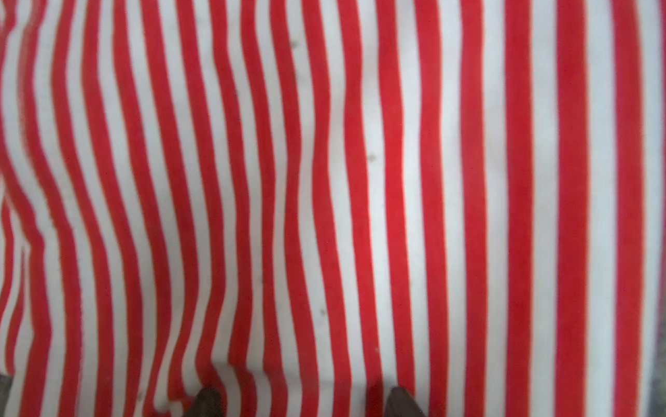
sensor-to-point at (235, 163) distance ... 10.8cm
camera-to-point at (553, 205) distance ... 9.1cm
the point at (232, 386) camera range ... 11.1cm
